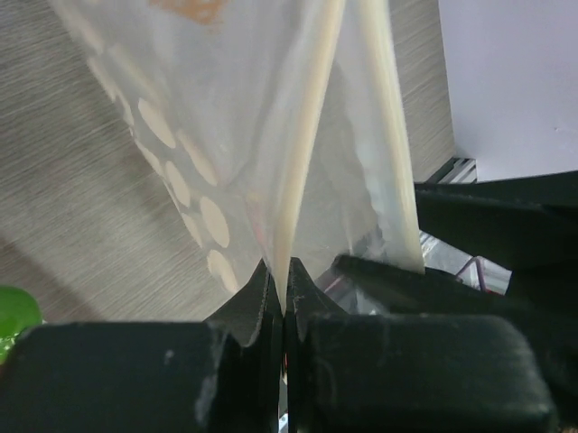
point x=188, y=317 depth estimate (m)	0.37
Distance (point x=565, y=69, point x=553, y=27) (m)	0.06
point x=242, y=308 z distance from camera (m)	0.09
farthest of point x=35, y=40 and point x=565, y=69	point x=565, y=69
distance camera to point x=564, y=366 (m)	0.09
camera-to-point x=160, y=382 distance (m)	0.03
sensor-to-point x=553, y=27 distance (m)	0.47
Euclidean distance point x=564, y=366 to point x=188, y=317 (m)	0.34
